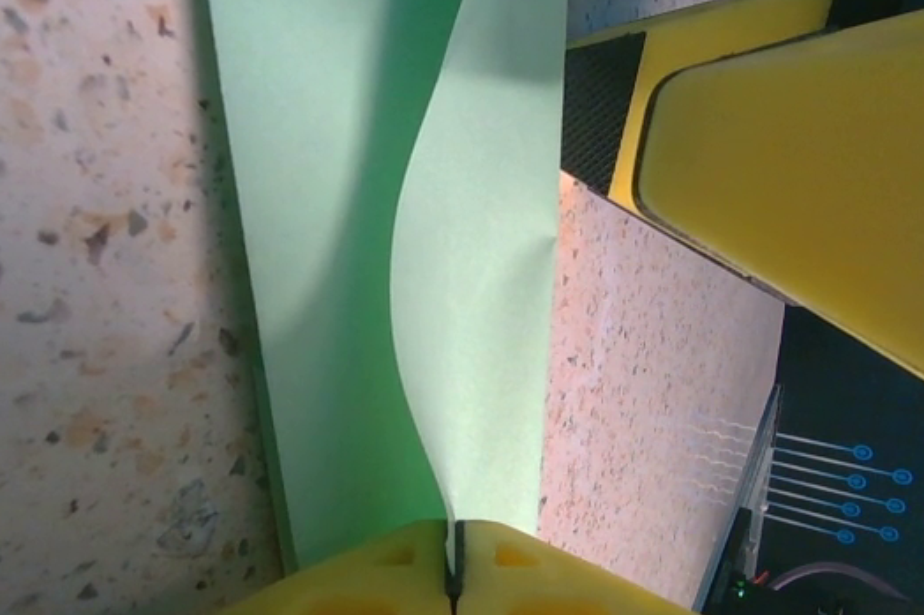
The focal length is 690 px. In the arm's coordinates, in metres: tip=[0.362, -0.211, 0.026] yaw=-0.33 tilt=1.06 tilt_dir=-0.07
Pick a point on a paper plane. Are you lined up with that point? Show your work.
Paper plane: at (350, 150)
Where the gripper would land if lowered vertically: (360, 525)
Offset right in the picture: about -0.007 m
Offset up in the picture: about 0.054 m
Picture right, in the arm's axes = (cos(yaw), sin(yaw)) = (cos(-0.33), sin(-0.33)) = (0.946, -0.324)
Picture up, in the arm's axes = (-sin(yaw), cos(yaw)) = (0.324, 0.946)
Move = offset right * picture right + offset up * picture up = -0.007 * (0.946, -0.324) + 0.054 * (0.324, 0.946) = (0.011, 0.053) m
New position = tip + move = (0.362, -0.211) + (0.011, 0.053) = (0.373, -0.158) m
Length of the move = sqrt(0.011^2 + 0.053^2) = 0.054 m
Lined up (within 0.02 m)? 0.054 >= 0.02, so no
